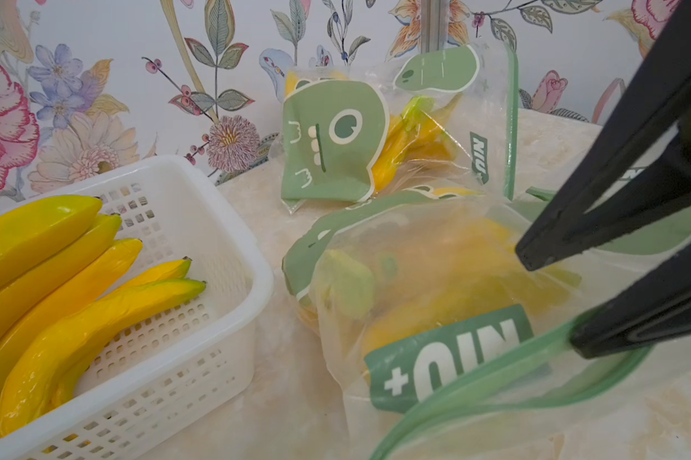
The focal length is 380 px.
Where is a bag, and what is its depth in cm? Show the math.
Location: (383, 123)
Edge pixels: (282, 130), (516, 119)
Apparent span = sqrt((516 - 282)^2 + (130 - 119)^2) = 234 px
Physical span ≈ 28.3 cm
Distance from the camera = focal length * physical span / apparent span = 380 * 28.3 / 234 = 46.0 cm
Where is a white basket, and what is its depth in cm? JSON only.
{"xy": [172, 369], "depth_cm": 20.4}
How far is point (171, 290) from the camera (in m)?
0.34
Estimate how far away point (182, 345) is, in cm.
20.6
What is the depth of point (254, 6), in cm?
51.9
